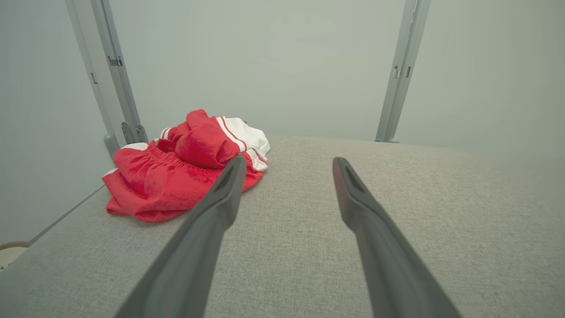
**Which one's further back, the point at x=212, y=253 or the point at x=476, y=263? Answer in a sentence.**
The point at x=476, y=263 is farther.

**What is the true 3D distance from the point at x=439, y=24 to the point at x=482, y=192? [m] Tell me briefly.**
0.57 m

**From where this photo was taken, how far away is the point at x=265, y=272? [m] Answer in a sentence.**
The depth is 0.21 m.

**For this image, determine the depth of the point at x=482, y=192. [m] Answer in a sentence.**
It's roughly 0.32 m from the lens.

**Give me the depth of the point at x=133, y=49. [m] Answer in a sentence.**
Its depth is about 0.76 m.

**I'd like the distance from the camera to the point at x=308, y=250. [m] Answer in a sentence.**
Its depth is about 0.23 m.

